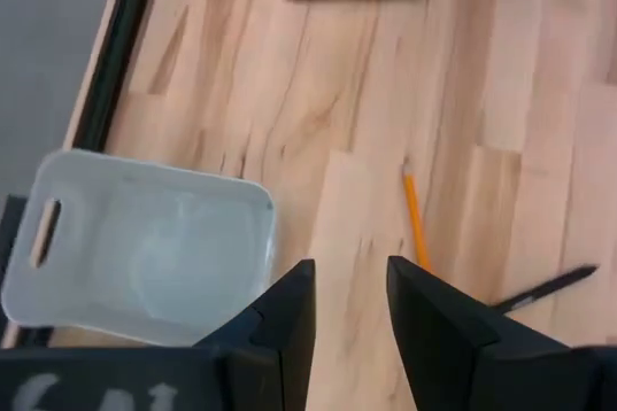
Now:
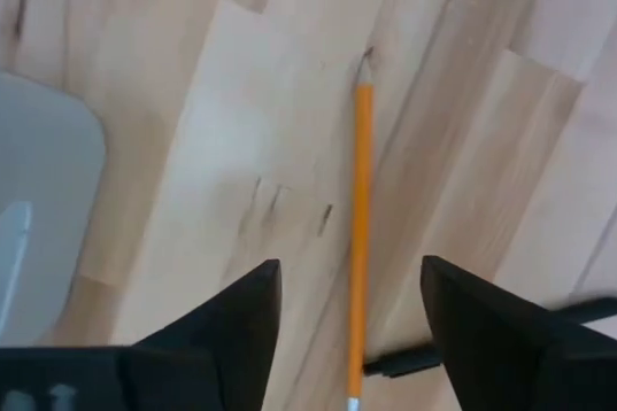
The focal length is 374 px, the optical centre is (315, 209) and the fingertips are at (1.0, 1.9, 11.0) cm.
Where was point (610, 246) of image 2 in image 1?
[571, 235]
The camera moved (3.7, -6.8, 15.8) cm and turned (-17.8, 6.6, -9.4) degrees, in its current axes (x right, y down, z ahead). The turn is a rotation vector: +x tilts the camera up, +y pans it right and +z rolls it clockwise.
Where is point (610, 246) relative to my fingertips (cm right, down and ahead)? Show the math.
Match in image 1: (571, 235)
Lens distortion: small
With the camera's turn undone = (571, 235) rotated by (17.8, -6.6, 9.4) degrees = (516, 156)
Shift in x = 516 - 610 = -94 px
Pixels from centre = 516 - 315 = 201 px
Depth = (focal length · move right - pixels from centre · move ahead) / shift = (374 · 3.7 - 201 · 15.8) / (-94) = (1383.8 - 3175.8) / (-94) = -1792 / (-94) = 19.1 cm
Right of the camera ≈ 15.3 cm
Down from the camera ≈ 1.9 cm
From the fingertips = (right, down, depth) - fingertips = (15.3, 1.9, 19.1) - (1.0, 1.9, 11.0) = (14.3, 0.0, 8.1) cm
Would the fingertips close on that exact spot? no
